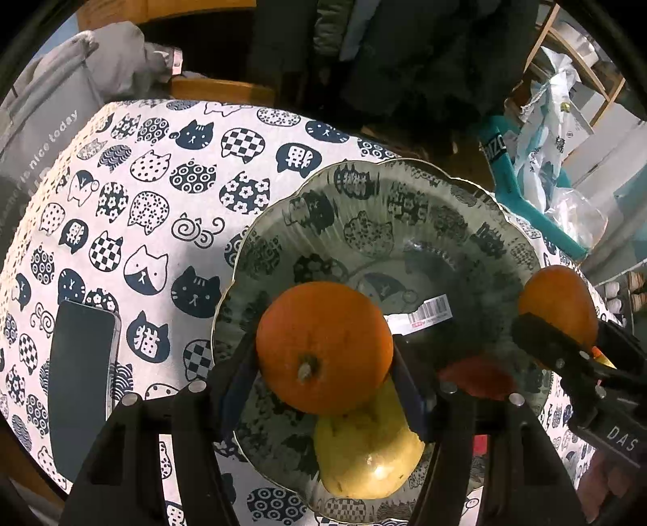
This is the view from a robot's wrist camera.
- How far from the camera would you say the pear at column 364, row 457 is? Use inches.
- Around 3.6 in.
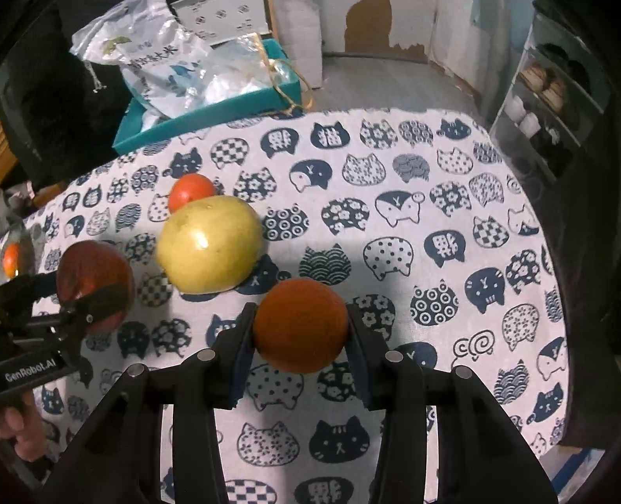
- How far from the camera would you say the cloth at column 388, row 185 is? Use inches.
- Around 8.3 in.
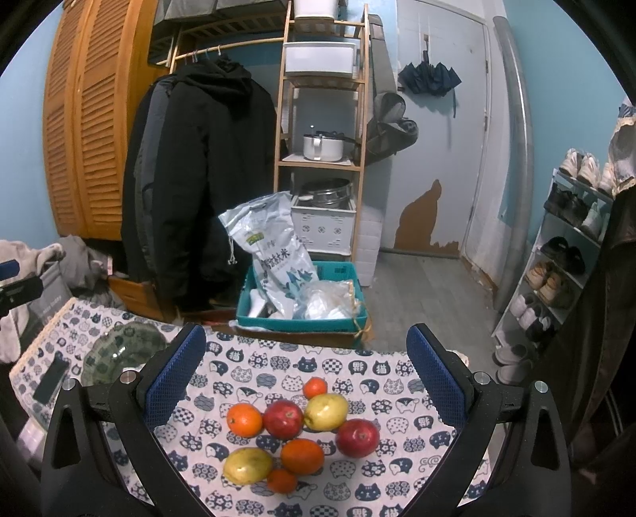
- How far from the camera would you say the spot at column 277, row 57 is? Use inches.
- Around 32.7 in.
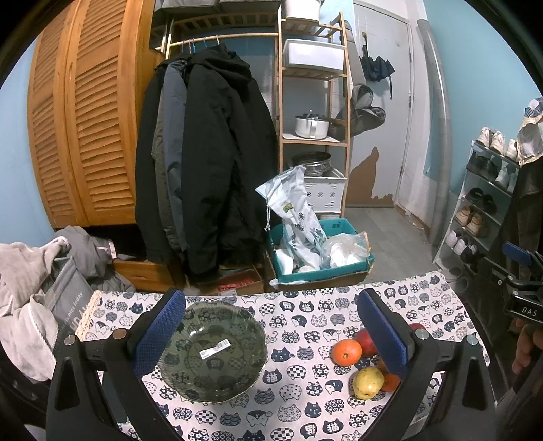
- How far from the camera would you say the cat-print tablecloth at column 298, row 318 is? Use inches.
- Around 18.4 in.
